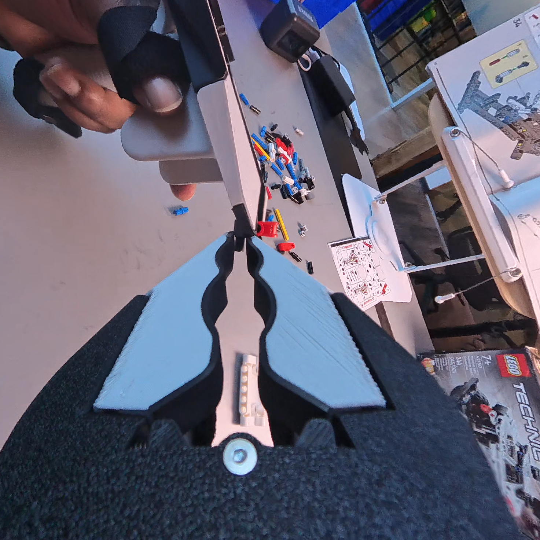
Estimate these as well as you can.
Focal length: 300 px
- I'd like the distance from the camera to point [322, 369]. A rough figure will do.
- Around 7 centimeters
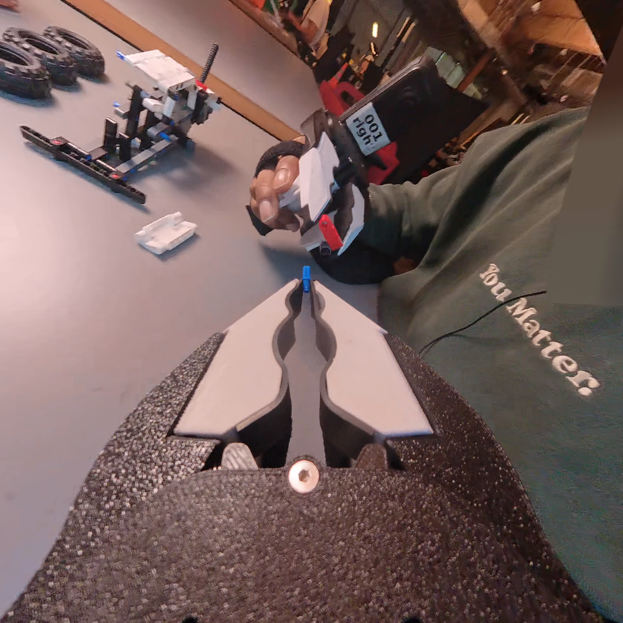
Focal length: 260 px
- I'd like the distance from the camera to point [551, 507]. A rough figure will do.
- Around 18 centimeters
